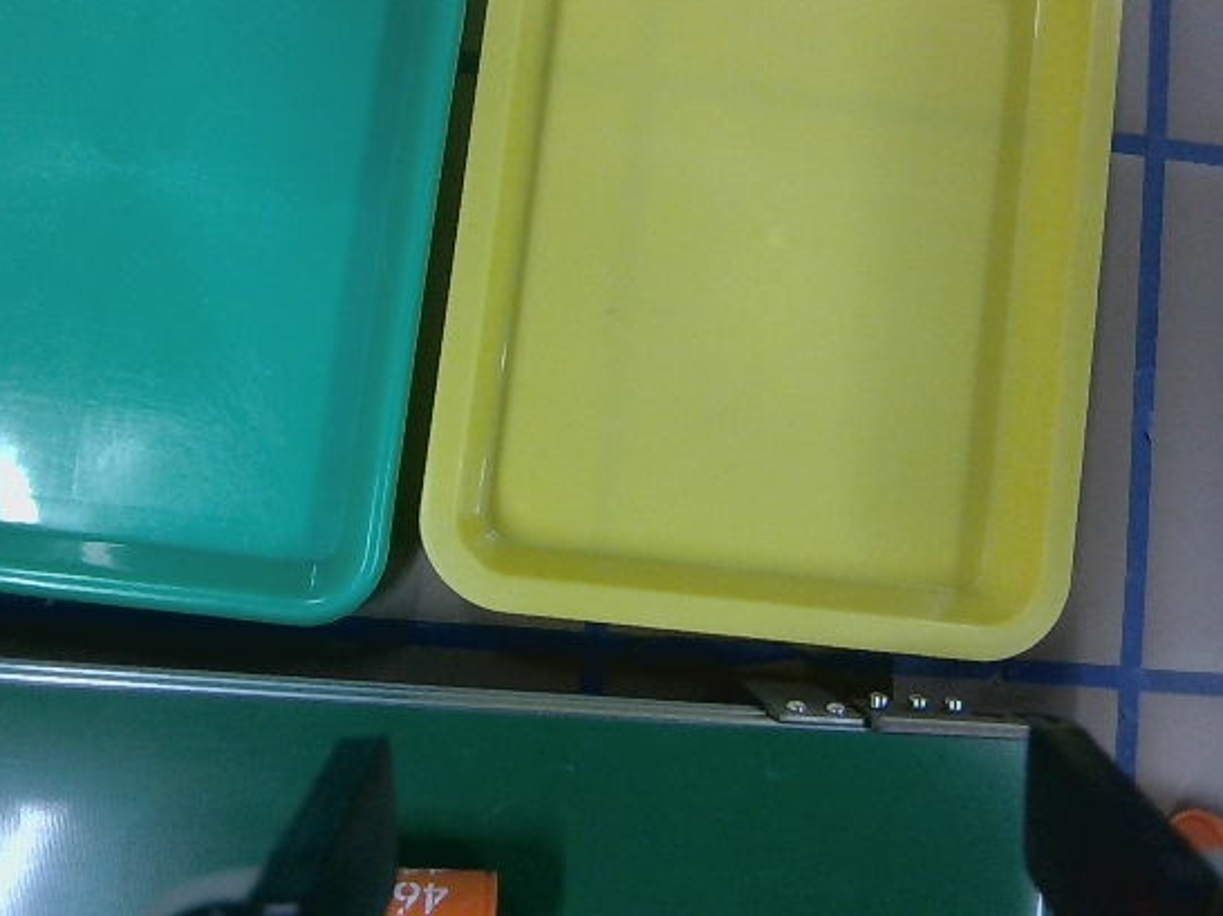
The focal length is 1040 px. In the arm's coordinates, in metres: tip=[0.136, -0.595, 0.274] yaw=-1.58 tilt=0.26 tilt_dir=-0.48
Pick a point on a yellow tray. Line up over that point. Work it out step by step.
Yellow tray: pixel (762, 390)
Spot straight below the gripper: (584, 605)
Offset right in the image ≈ 0.079 m
Offset up in the image ≈ 0.086 m
Image right, in the arm's axes = (cos(yaw), sin(yaw)) = (cos(-1.58), sin(-1.58)) = (-0.009, -1.000)
Image up, in the arm's axes = (-sin(yaw), cos(yaw)) = (1.000, -0.009)
Move = offset right × image right + offset up × image up = 0.079 × (-0.009, -1.000) + 0.086 × (1.000, -0.009) = (0.085, -0.080) m
New position = tip + move = (0.136, -0.595) + (0.085, -0.080) = (0.221, -0.675) m
Length of the move = √(0.085² + (-0.080)²) = 0.117 m
Lined up before moving (within 0.02 m)? 0.117 ≥ 0.02, so no
